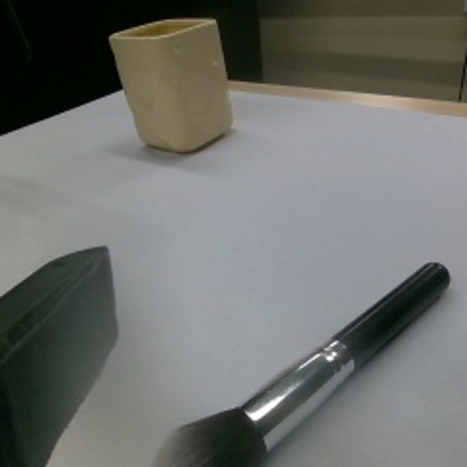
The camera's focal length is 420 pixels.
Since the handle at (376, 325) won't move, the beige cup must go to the right in the image to meet it.
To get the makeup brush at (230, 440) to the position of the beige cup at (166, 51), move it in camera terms 78 mm to the left, 225 mm up and 210 mm forward.
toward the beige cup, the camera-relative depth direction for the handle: farther
